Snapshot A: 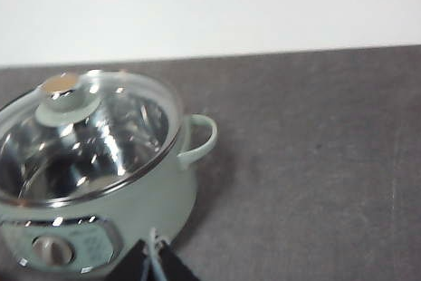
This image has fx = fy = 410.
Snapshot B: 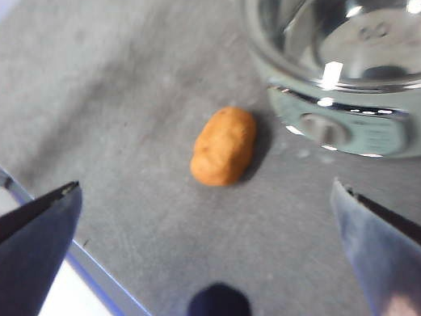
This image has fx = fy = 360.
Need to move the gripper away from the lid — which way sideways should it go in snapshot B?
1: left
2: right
1

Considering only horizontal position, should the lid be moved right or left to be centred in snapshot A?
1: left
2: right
2

